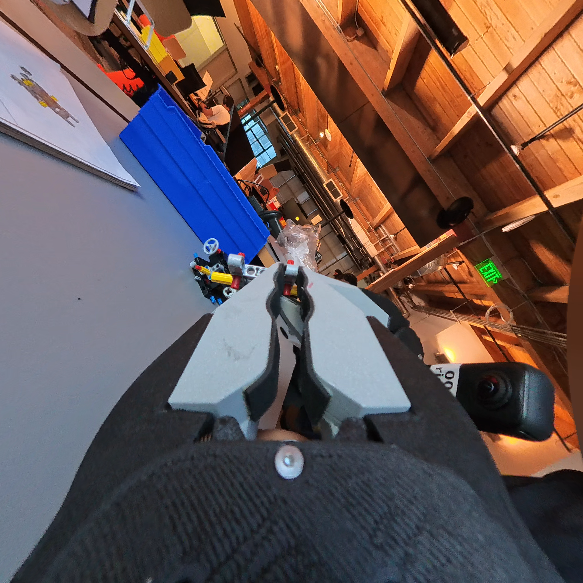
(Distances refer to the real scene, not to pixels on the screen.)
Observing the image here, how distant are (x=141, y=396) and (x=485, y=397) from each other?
0.659 feet

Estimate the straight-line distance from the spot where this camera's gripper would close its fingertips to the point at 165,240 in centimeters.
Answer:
24.5

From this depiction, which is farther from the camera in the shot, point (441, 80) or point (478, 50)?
point (441, 80)

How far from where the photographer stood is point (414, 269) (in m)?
3.76

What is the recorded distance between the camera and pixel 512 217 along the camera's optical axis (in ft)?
9.81

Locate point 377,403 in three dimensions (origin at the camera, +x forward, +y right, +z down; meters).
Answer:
(0.064, 0.023, 0.029)

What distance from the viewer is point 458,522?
1.67 inches

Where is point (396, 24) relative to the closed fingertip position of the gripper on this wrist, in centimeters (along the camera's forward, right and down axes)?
(305.2, 137.1, -348.4)

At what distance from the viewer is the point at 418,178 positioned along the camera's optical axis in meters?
3.78

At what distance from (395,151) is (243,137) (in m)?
3.68

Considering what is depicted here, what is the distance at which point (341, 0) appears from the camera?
340.4 centimetres

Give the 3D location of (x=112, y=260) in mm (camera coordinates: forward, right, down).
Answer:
(212, -155, -26)

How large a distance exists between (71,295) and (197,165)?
1.049 ft

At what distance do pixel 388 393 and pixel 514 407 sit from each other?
14.0 cm

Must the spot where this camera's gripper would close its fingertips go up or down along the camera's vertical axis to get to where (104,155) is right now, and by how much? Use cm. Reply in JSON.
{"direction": "up", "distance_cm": 15.3}

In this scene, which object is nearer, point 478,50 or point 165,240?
point 165,240

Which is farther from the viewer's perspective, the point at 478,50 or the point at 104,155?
the point at 478,50

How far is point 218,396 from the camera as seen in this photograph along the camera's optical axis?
2.59 inches

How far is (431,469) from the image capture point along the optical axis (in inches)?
1.94

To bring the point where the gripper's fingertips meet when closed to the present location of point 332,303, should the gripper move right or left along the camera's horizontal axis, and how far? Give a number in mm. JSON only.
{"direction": "right", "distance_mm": 17}

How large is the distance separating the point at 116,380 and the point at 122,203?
22.0 cm

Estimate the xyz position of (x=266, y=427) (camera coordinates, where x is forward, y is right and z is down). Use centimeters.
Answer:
(27.3, -2.8, 15.2)

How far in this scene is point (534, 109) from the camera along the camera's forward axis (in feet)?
7.84

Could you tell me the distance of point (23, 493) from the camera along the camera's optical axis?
0.09 meters

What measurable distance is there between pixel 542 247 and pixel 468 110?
6.515 ft

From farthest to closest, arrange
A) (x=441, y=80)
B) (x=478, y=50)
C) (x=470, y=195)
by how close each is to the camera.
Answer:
1. (x=470, y=195)
2. (x=441, y=80)
3. (x=478, y=50)

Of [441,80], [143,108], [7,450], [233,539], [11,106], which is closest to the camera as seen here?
[233,539]
